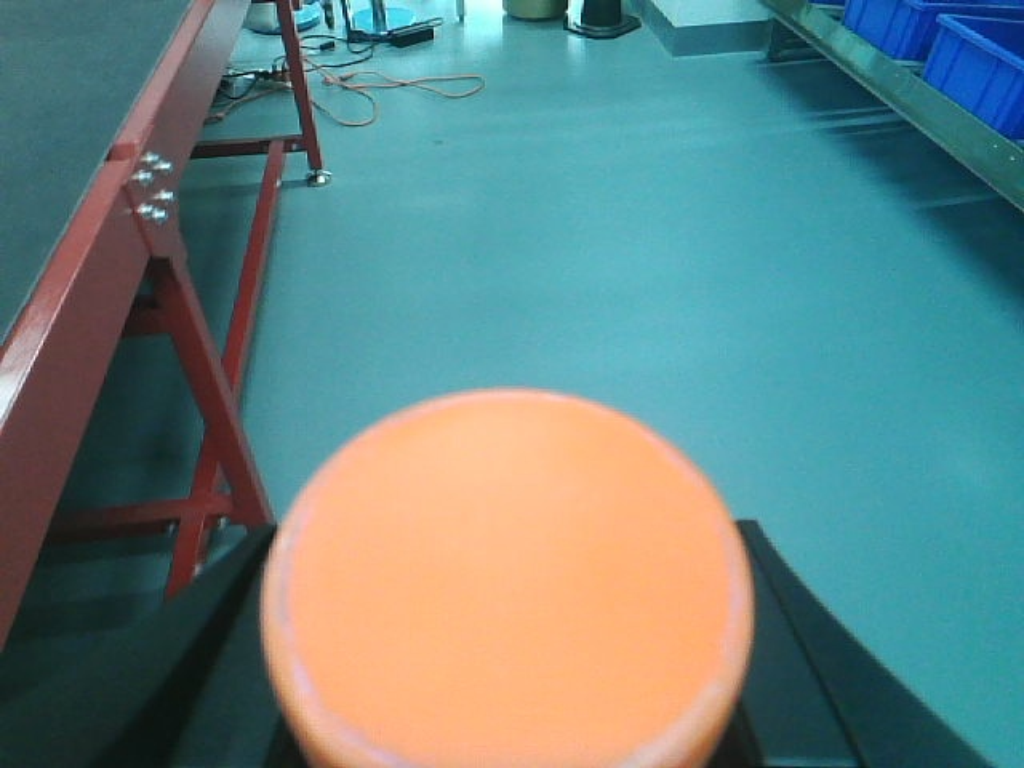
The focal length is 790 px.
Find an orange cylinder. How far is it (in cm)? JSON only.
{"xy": [506, 583], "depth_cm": 8.3}
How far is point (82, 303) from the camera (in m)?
0.69
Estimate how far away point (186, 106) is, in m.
1.03
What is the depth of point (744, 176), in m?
2.26
